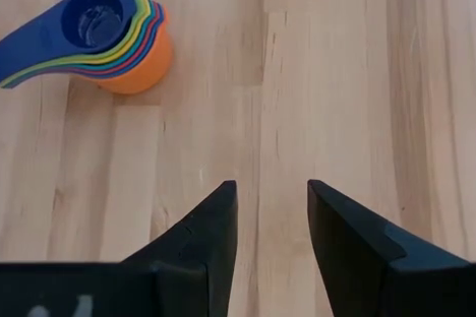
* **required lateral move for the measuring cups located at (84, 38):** Left.
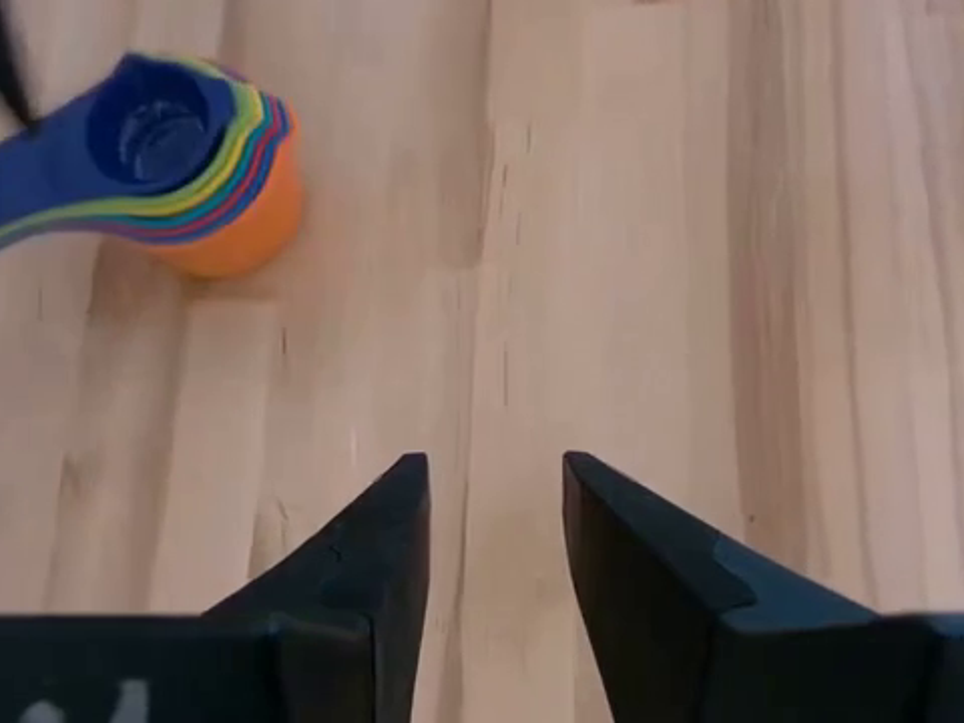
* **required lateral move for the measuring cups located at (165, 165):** Left.
